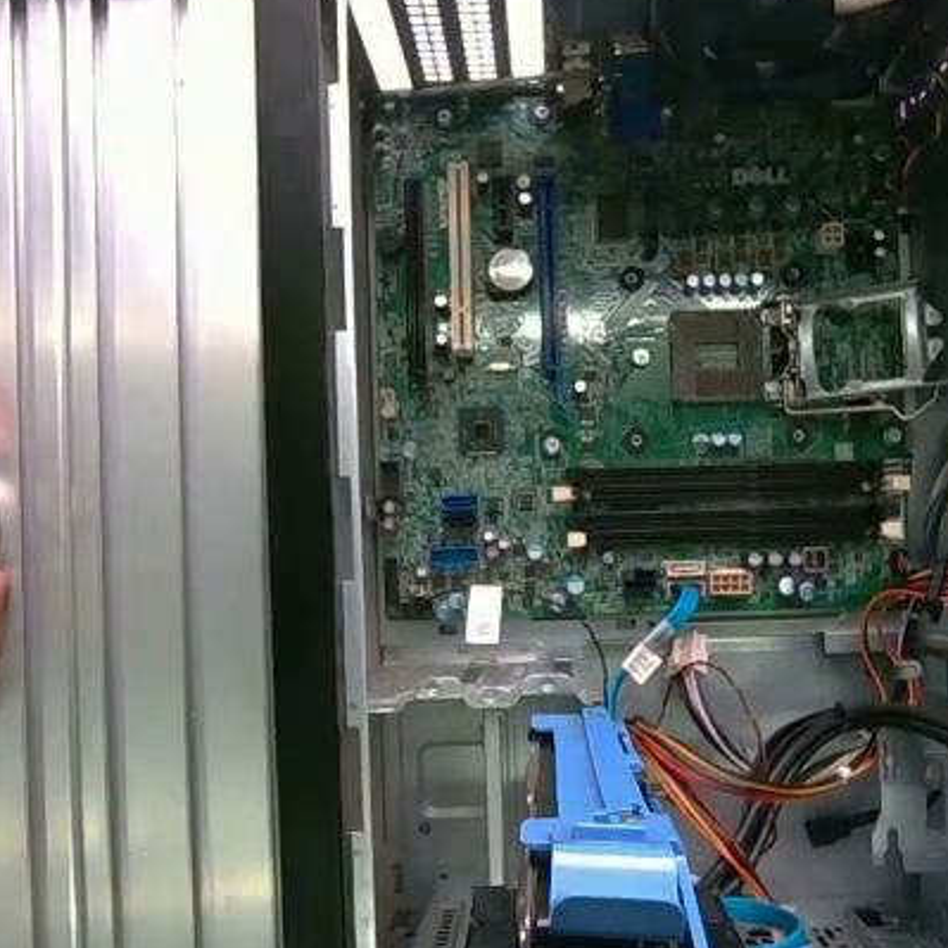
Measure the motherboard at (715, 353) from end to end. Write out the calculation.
True span ≈ 25.0 cm
Opposite edges: (375, 360), (931, 350)
Apparent span = √((931 - 375)² + (360 - 350)²) = 556 px
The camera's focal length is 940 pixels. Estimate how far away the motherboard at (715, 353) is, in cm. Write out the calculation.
Distance = focal length × true span / apparent span = 940 × 25.0 / 556 = 42.3 cm
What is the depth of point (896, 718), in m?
0.380
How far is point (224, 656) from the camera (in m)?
0.458
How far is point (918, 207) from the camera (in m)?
0.428
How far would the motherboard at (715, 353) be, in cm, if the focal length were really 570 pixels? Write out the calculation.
Distance = focal length × true span / apparent span = 570 × 25.0 / 556 = 25.6 cm
